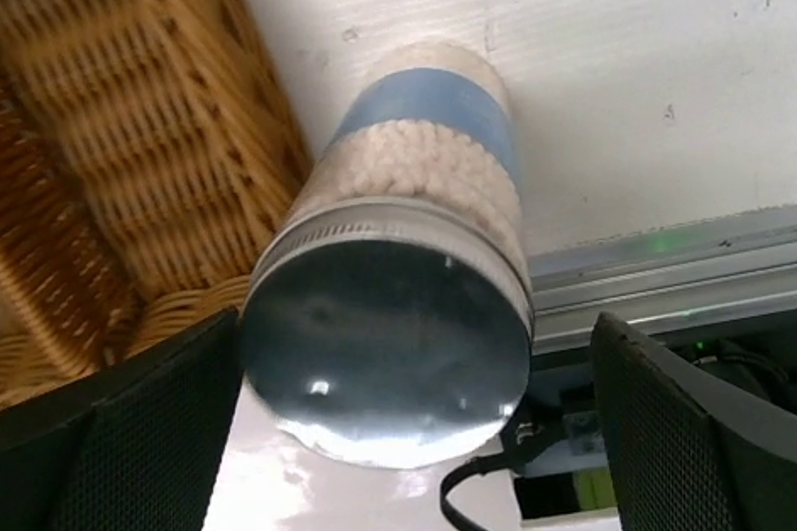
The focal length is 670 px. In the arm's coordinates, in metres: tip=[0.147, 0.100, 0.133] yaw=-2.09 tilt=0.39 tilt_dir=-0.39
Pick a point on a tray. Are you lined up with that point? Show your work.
Tray: at (56, 93)
Going straight down, the gripper lands at: (417, 327)
Offset right in the image: about -0.147 m
Offset up in the image: about 0.020 m
Image right, in the arm's axes = (cos(yaw), sin(yaw)) = (cos(-2.09), sin(-2.09)) = (-0.496, -0.868)
Image up, in the arm's axes = (-sin(yaw), cos(yaw)) = (0.868, -0.496)
Move = offset right * image right + offset up * image up = -0.147 * (-0.496, -0.868) + 0.020 * (0.868, -0.496) = (0.090, 0.118) m
New position = tip + move = (0.147, 0.100) + (0.090, 0.118) = (0.237, 0.218) m
Distance to move = sqrt(0.090^2 + 0.118^2) = 0.148 m
Lined up (within 0.02 m)? 0.148 >= 0.02, so no
